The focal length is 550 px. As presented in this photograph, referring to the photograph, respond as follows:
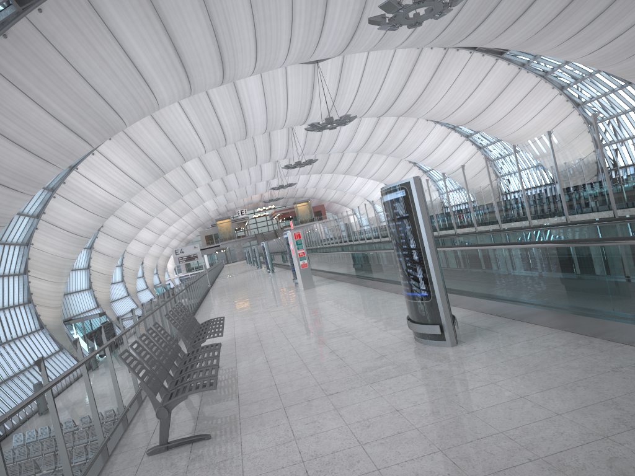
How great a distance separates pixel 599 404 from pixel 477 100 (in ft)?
157

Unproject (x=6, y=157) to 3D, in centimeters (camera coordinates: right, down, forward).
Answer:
(-1418, -366, 2507)

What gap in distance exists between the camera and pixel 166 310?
1146 centimetres

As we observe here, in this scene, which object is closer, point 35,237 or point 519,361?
point 519,361

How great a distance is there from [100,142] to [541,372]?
98.5 feet

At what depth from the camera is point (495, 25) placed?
31752 millimetres

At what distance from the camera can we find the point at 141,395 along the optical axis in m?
6.95

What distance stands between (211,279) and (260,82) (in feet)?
51.0

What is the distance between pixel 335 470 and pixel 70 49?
2398 centimetres

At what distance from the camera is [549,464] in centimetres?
297

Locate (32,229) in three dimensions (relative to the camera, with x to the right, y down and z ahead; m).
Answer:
(-20.90, -0.61, 40.34)

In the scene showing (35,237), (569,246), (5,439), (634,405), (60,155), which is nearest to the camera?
(5,439)

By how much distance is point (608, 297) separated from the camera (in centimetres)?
494

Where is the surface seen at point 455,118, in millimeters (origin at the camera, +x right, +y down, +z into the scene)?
(12909, -11226, 51449)

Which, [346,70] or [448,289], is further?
[346,70]

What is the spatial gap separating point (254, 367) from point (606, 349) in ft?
13.8

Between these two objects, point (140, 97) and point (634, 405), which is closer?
point (634, 405)

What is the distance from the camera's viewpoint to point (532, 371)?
454cm

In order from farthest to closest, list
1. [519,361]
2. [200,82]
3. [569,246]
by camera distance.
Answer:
[200,82] → [569,246] → [519,361]

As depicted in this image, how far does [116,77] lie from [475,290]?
2272 centimetres

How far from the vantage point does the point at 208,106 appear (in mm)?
41570

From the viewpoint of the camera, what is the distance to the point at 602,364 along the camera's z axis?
434 centimetres

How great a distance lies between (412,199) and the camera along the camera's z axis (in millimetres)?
5964
